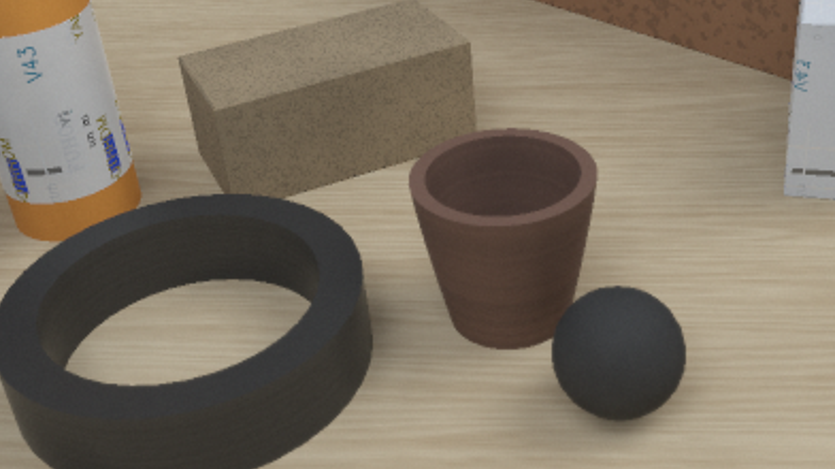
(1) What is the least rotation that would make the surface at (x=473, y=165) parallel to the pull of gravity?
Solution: 8 degrees
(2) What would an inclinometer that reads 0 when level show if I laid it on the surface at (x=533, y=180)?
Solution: 81 degrees
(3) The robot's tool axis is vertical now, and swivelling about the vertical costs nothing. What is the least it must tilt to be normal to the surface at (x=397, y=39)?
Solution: 0 degrees
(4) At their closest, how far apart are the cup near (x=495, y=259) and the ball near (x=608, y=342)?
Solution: 11 mm
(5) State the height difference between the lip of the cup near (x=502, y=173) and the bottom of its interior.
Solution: 41 mm
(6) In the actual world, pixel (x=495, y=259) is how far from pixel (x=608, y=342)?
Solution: 38 mm
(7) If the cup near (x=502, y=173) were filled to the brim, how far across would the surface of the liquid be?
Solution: 42 mm
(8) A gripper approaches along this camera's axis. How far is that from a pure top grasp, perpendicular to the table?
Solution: 56 degrees
